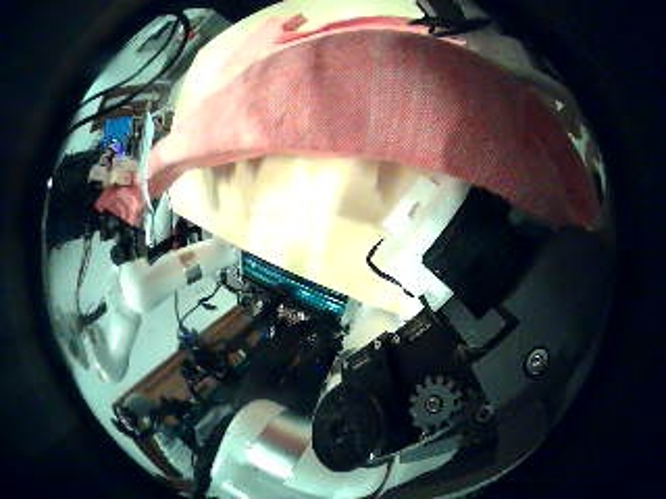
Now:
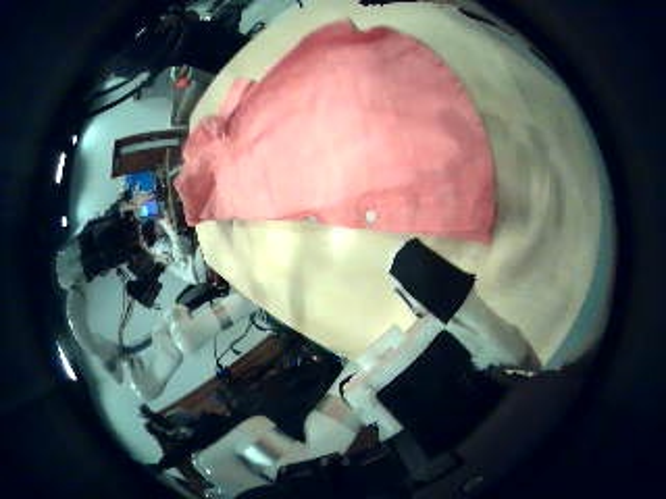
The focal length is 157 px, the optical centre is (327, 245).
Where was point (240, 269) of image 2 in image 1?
[225, 200]
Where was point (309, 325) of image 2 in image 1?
[320, 261]
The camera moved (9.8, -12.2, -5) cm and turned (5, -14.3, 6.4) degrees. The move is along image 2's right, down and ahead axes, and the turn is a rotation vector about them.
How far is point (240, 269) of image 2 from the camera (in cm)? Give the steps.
In image 1: (225, 200)
Lens distortion: too large to triangulate
Depth by eye ≈ 42.4 cm
